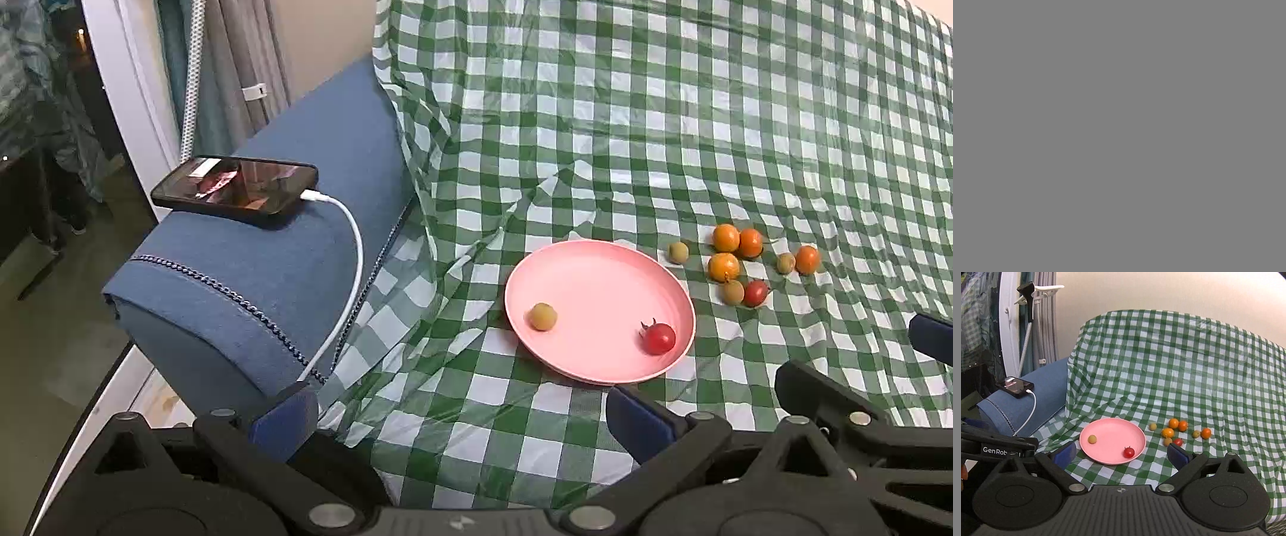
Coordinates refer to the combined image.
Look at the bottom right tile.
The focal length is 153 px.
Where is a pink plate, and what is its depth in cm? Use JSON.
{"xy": [1112, 434], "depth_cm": 48.4}
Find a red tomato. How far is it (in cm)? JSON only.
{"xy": [1128, 452], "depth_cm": 39.8}
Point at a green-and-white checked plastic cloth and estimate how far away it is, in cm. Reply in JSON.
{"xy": [1174, 369], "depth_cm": 69.3}
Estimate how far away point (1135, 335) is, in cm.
70.9
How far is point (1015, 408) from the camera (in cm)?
34.7
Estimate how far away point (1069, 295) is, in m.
0.84
